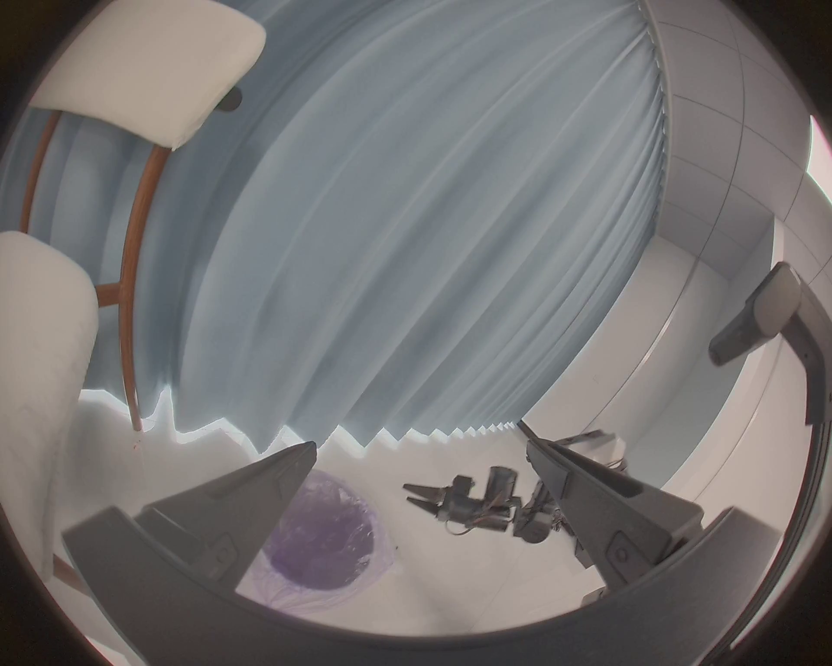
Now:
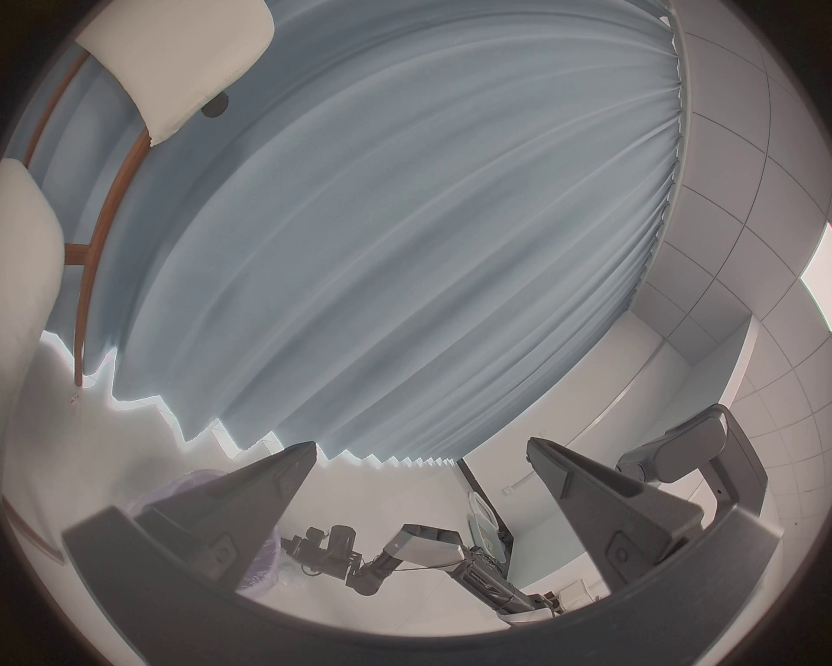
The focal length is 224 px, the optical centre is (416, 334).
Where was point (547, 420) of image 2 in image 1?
[599, 365]
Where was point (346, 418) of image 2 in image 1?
[408, 394]
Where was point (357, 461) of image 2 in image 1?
[424, 438]
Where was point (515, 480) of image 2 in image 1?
[580, 428]
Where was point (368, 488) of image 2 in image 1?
[440, 463]
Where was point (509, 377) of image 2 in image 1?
[554, 325]
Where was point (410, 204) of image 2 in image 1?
[429, 161]
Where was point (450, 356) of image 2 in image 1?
[494, 312]
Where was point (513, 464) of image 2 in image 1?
[573, 415]
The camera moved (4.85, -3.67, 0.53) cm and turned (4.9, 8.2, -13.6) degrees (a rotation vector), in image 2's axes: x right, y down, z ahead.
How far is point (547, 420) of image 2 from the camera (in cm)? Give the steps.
In image 1: (599, 365)
Lens distortion: too large to triangulate
Depth ≈ 219.2 cm
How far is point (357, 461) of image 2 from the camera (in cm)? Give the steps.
In image 1: (424, 438)
Lens distortion: too large to triangulate
Depth ≈ 105.3 cm
